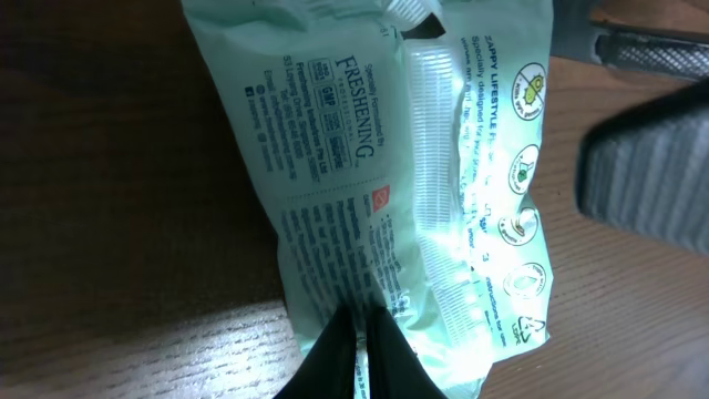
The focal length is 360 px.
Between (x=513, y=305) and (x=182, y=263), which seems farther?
(x=513, y=305)

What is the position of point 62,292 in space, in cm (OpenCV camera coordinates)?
(-6.4, 2.0, 7.8)

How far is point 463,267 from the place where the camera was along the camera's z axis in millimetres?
103

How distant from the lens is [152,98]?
76 mm

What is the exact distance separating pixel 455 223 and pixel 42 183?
3.75 inches

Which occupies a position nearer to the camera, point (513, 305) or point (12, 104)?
point (12, 104)

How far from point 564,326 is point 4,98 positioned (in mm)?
208

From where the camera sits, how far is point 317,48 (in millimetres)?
71

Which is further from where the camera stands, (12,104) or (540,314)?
(540,314)

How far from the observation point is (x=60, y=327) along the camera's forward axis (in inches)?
3.11

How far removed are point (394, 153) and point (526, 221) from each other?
56 millimetres

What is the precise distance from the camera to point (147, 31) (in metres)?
0.073

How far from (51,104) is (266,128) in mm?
41

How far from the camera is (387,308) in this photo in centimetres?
9.1

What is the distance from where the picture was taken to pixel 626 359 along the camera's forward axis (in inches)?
8.08

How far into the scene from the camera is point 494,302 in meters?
0.111

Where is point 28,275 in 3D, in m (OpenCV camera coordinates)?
(-0.069, 0.016, 0.074)
